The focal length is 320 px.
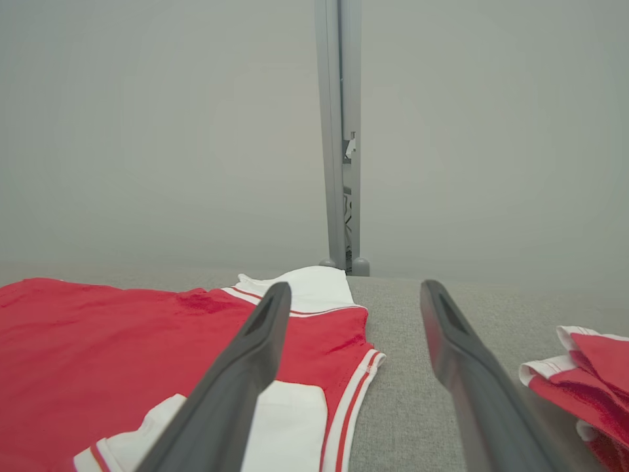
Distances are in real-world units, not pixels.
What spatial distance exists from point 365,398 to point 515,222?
53.9 centimetres

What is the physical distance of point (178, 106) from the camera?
0.66m

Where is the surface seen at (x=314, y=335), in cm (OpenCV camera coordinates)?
(-0.1, 8.5, 27.4)

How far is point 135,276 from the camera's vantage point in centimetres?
43.8

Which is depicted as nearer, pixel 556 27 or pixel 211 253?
pixel 556 27

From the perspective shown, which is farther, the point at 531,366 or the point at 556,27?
the point at 556,27

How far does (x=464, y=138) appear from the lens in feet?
1.85

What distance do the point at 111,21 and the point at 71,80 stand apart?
0.15 metres

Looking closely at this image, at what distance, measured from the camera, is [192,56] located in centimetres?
61.5

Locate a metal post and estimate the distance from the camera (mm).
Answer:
(335, 130), 612 mm

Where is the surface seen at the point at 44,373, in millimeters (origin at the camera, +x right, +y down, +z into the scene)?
(-213, 109, 264)

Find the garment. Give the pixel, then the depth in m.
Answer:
[96, 354], 0.282 m

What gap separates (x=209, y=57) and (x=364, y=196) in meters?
0.37

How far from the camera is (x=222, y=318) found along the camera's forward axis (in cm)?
31.5

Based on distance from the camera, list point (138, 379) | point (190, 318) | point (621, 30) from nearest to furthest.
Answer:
point (138, 379)
point (190, 318)
point (621, 30)

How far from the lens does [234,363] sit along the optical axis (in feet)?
0.24

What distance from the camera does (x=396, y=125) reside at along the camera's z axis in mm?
587

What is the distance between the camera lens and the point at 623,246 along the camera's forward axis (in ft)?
1.84

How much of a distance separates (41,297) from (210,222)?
1.238 ft
